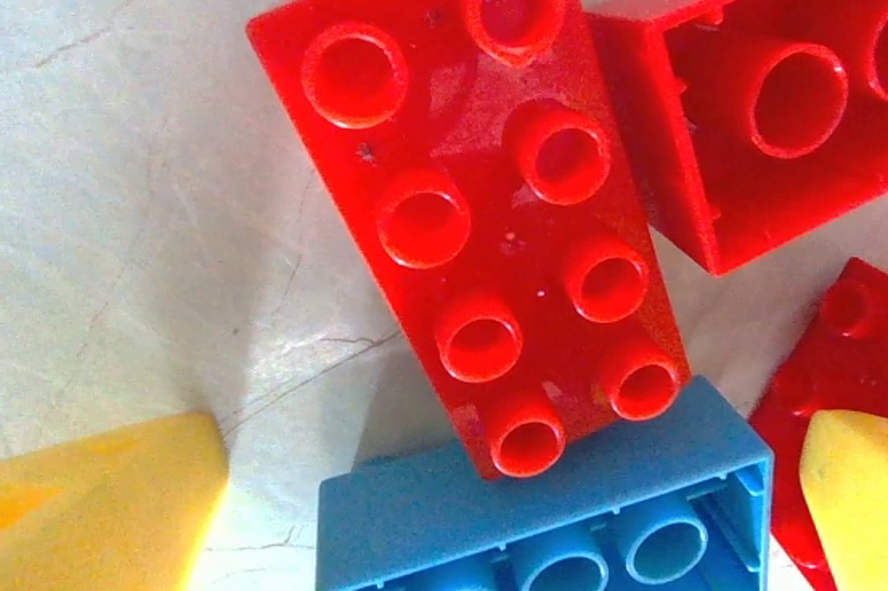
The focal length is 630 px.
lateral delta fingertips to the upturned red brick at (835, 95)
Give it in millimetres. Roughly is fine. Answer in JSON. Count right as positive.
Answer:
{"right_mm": 37}
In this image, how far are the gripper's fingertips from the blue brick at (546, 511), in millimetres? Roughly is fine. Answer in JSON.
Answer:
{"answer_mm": 12}
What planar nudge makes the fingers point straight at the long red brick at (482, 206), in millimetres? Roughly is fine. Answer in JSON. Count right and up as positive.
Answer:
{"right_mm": -3, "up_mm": 43}
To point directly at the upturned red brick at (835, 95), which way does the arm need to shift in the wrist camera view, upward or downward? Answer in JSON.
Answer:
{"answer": "up"}
